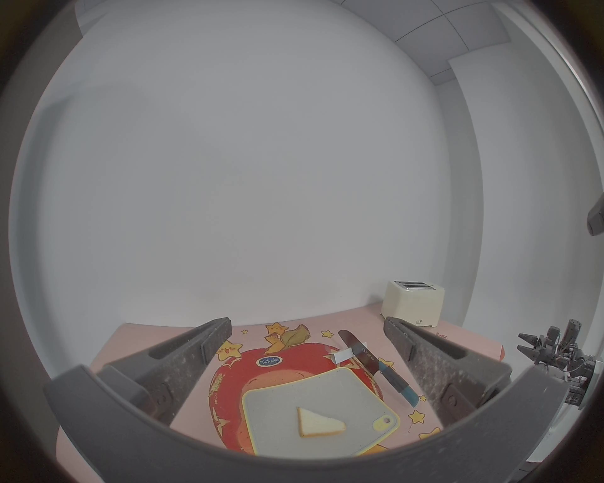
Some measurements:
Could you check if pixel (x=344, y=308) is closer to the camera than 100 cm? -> Yep
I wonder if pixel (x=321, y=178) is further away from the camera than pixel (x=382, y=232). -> Nope
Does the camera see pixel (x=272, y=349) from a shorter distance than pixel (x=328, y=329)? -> Yep
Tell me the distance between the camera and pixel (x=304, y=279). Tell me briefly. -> 57.0 cm from the camera.
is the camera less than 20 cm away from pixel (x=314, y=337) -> Nope
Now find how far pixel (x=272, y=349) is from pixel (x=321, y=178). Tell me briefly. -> roughly 56.2 cm
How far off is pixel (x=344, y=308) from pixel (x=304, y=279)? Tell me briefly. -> roughly 25.2 cm
